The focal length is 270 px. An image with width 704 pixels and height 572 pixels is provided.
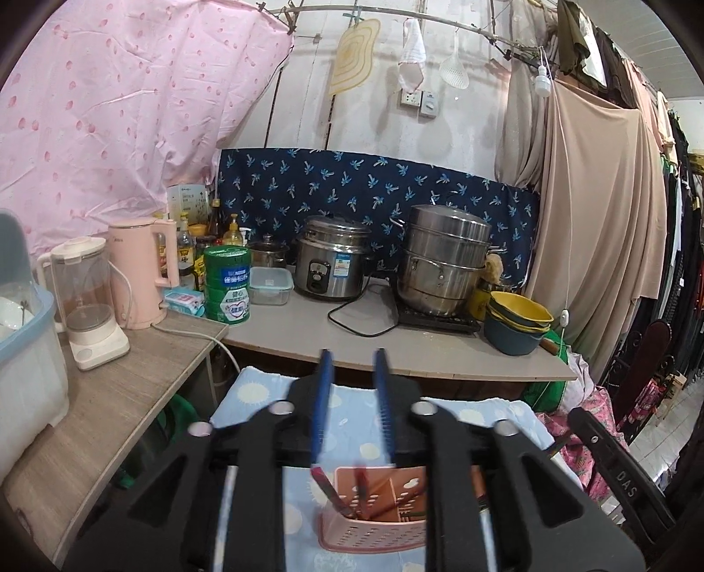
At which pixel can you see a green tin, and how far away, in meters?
(226, 286), 0.602 meters

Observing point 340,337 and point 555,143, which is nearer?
point 340,337

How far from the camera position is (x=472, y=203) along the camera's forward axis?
3.371 feet

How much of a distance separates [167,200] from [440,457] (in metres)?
1.093

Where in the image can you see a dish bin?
(21,352)

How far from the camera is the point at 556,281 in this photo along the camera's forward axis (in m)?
0.935

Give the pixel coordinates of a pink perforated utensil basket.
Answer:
(373,528)

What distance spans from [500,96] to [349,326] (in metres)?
1.307

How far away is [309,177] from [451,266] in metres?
0.660

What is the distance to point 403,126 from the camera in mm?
1038

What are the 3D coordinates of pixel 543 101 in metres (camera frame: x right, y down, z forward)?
(0.858, -0.829, 0.774)

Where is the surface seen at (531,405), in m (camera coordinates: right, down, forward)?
(0.673, 0.453, 0.784)

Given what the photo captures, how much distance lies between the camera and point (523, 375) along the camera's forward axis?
0.620 m

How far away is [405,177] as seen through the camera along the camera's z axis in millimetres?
1002

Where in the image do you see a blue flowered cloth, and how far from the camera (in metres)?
[352, 409], 0.471 metres

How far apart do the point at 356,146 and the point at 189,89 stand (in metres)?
0.742

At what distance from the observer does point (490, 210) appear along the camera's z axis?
103.0 centimetres

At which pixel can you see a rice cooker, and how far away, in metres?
(330, 268), 0.835 metres

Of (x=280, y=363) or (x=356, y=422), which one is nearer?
(x=356, y=422)

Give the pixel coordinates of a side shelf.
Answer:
[109, 396]

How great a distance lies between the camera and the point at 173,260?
1.628 feet

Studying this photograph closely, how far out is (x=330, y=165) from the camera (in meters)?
1.002

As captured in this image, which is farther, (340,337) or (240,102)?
(240,102)
